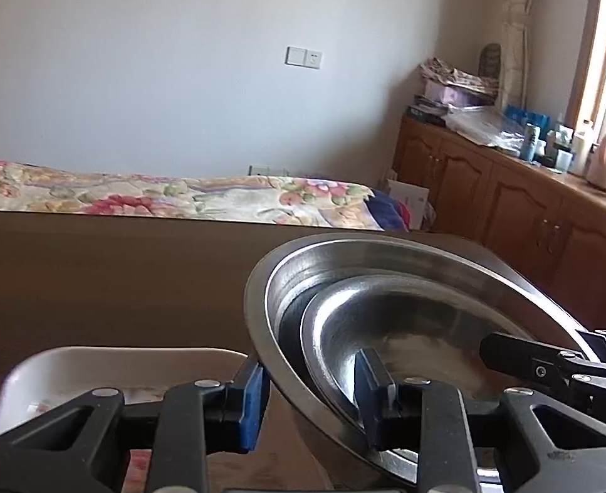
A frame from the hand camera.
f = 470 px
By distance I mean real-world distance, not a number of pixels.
How far off is the point at (298, 261) from the point at (368, 225)?
About 3.9 ft, straight-line.
Estimate depth: the point at (328, 142).
7.5 ft or so.
Let me know the depth of the point at (155, 123).
It's about 6.6 ft away.
